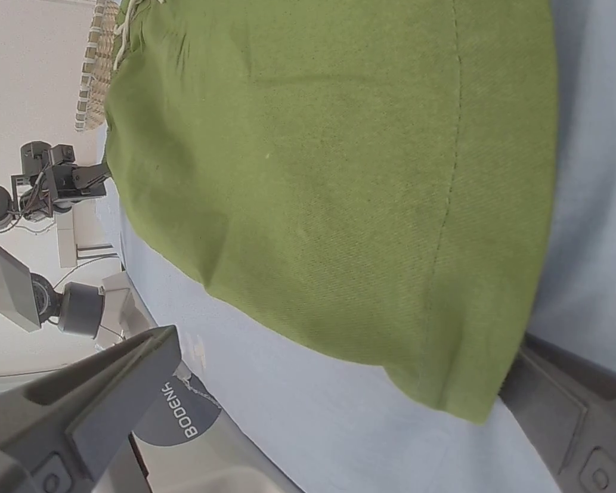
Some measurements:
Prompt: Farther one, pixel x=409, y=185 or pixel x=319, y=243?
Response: pixel x=319, y=243

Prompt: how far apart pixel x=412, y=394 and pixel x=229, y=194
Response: 0.119 m

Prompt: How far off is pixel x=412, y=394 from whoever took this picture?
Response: 0.085 m

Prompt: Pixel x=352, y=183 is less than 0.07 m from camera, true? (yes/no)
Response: no

